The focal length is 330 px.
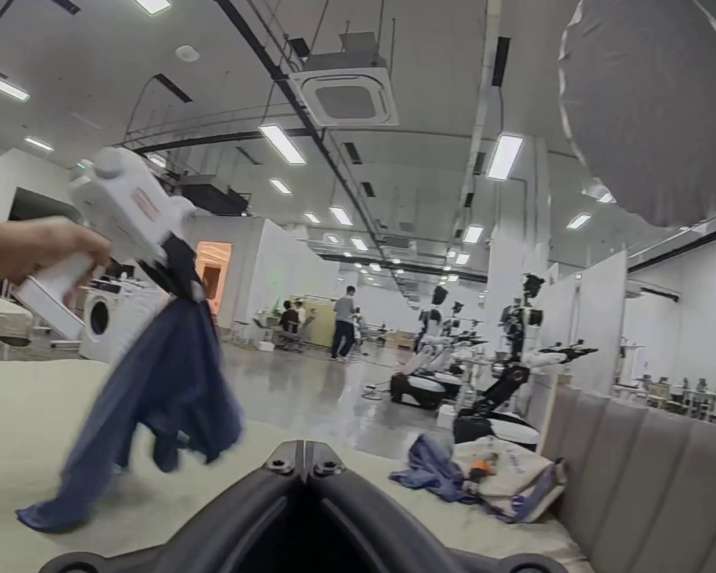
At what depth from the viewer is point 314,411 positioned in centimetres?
307.3

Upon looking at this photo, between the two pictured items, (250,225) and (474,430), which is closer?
(474,430)

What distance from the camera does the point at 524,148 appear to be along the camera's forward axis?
238.84 inches

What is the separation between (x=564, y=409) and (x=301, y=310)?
6.838m

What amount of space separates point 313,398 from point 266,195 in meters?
6.062

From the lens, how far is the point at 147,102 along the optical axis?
579.3cm

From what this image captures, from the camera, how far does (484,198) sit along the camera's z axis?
696.2 cm

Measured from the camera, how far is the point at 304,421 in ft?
8.779

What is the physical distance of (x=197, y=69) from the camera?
16.439ft

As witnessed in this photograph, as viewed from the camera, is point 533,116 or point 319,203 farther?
point 319,203

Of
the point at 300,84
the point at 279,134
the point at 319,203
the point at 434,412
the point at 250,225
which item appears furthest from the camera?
the point at 319,203

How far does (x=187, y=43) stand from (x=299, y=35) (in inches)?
81.90

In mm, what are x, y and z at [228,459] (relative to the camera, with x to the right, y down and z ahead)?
(-329, 456, 739)

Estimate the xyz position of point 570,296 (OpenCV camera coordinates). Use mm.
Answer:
(2320, 70, 3167)

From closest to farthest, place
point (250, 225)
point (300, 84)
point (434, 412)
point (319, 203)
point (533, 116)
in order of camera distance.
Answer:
point (300, 84) < point (434, 412) < point (533, 116) < point (250, 225) < point (319, 203)

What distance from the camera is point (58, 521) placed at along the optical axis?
0.260 metres

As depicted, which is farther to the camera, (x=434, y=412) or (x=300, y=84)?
(x=434, y=412)

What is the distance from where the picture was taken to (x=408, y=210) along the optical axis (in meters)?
8.435

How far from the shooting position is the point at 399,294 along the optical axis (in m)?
7.831

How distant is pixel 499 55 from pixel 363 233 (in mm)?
5406

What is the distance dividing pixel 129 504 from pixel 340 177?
6.524 meters

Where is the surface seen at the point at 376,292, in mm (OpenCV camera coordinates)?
(444, 128, 7945)

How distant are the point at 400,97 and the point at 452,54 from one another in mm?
1466
